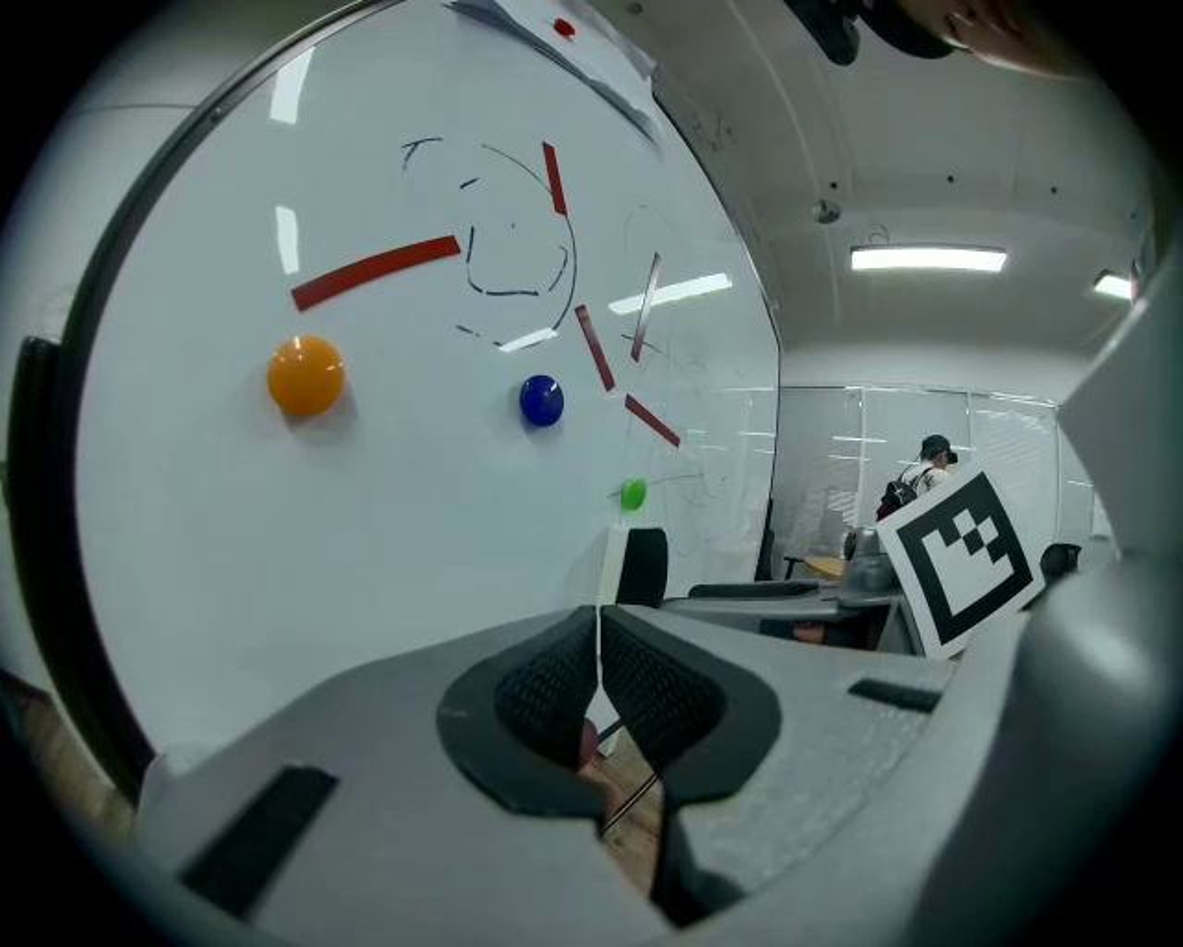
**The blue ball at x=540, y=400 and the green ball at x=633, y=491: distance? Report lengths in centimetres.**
11.3 centimetres.

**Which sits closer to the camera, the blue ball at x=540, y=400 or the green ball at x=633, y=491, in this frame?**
The blue ball.

